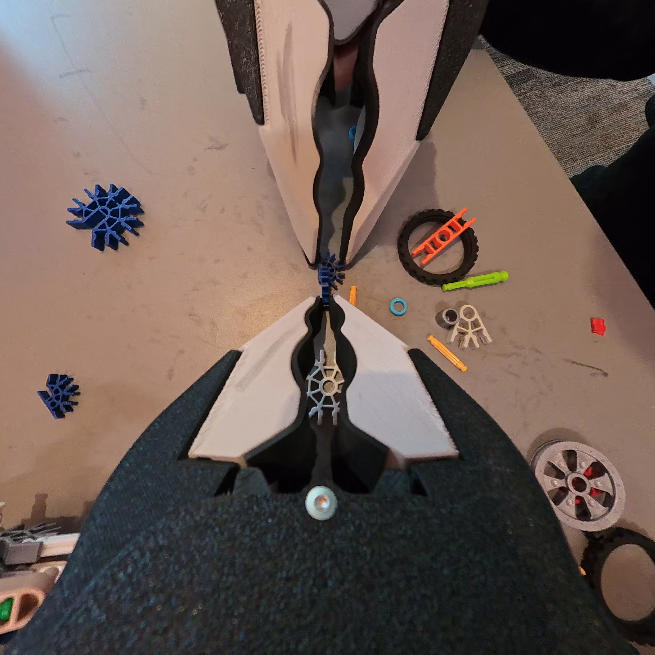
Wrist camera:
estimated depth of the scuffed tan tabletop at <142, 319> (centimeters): 14.8
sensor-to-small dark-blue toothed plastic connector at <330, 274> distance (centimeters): 15.3
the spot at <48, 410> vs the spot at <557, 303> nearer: spot at <48, 410>
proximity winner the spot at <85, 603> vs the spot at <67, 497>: spot at <85, 603>
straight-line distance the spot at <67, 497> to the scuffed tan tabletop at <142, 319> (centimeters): 9.1
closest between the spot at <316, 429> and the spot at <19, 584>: spot at <19, 584>
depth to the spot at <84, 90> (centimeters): 17.2
